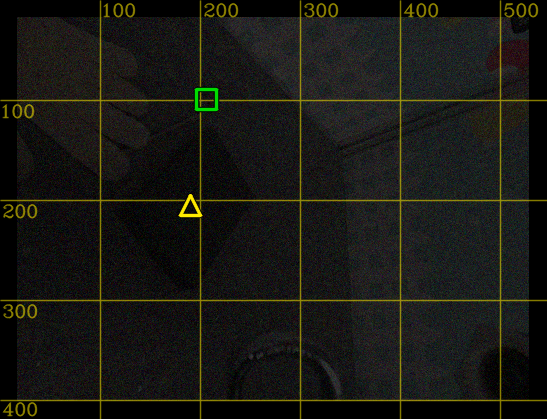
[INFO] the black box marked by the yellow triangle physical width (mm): 100
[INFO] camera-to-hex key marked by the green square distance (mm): 451
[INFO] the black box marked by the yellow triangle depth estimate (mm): 366
